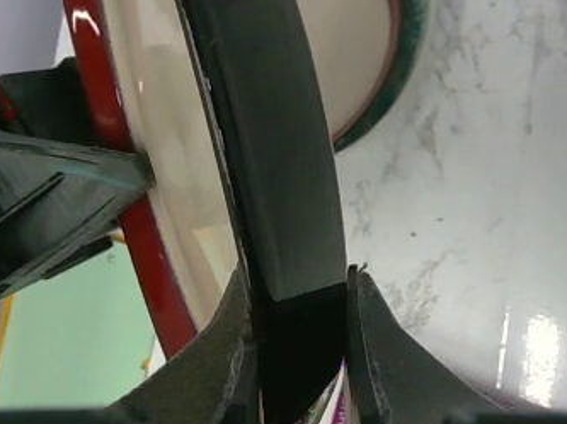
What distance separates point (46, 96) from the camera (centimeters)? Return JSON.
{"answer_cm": 32.2}
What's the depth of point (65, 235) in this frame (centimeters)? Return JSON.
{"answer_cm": 26.2}
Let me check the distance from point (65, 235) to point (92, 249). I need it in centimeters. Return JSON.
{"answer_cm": 7.5}
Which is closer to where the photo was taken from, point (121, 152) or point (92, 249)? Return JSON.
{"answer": "point (121, 152)"}
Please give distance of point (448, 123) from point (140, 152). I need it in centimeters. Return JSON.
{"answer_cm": 26.4}
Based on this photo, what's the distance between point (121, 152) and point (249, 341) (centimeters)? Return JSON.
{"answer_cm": 18.5}
